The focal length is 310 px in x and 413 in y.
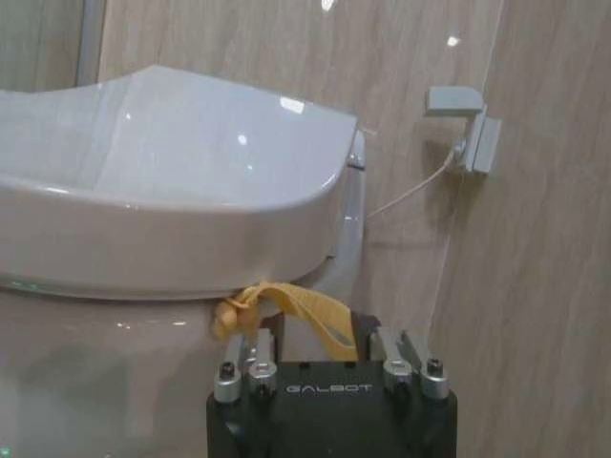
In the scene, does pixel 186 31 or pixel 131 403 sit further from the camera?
pixel 186 31

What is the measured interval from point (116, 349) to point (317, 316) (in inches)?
4.91

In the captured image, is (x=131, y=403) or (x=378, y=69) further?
(x=378, y=69)

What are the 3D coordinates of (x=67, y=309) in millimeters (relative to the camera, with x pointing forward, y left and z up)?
(179, 143, -32)

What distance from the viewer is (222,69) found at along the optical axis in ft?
2.620

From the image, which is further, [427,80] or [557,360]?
[427,80]

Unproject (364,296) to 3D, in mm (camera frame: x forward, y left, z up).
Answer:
(832, -142, -118)

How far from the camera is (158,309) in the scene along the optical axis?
0.645 feet

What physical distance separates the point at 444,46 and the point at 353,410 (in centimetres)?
83.6

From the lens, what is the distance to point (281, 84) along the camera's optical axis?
795mm

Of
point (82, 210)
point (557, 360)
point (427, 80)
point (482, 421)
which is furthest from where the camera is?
point (427, 80)

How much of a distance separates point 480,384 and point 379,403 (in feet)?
1.366

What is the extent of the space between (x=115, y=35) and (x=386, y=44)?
0.716 meters

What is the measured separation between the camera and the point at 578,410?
11.19 inches

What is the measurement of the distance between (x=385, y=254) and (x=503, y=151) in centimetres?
32.8

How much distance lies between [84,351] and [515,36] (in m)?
0.814

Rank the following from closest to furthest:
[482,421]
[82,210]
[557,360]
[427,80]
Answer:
[82,210] < [557,360] < [482,421] < [427,80]

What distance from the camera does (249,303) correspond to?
0.210m

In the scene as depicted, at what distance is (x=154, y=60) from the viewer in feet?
2.644

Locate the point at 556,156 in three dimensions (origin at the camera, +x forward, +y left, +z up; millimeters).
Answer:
(414, -329, 82)

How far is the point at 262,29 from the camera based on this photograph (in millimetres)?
793

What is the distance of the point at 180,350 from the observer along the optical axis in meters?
0.199

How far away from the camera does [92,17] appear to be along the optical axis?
81.7cm
